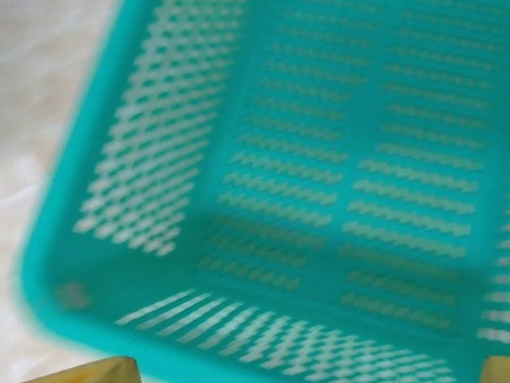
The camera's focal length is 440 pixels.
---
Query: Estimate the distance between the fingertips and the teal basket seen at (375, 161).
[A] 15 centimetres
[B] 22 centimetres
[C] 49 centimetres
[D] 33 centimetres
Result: B
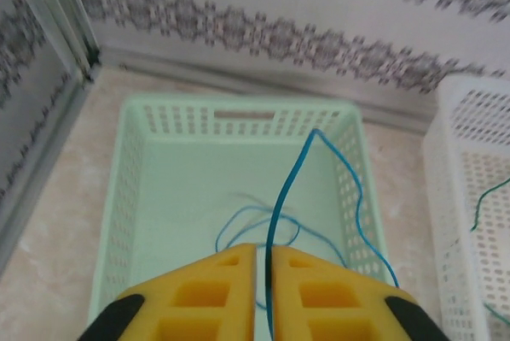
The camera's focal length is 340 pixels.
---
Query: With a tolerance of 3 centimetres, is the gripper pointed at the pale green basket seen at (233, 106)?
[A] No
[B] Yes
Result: A
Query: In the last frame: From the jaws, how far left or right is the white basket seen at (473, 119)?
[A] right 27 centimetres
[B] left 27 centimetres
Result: A
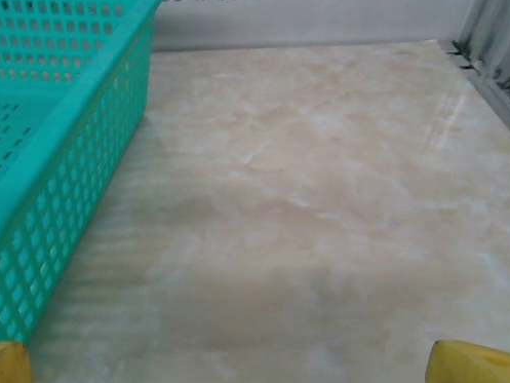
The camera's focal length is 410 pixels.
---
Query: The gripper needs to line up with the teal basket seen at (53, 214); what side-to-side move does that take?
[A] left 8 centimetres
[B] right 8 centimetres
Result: A
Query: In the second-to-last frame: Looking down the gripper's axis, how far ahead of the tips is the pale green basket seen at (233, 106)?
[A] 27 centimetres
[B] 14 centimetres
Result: A
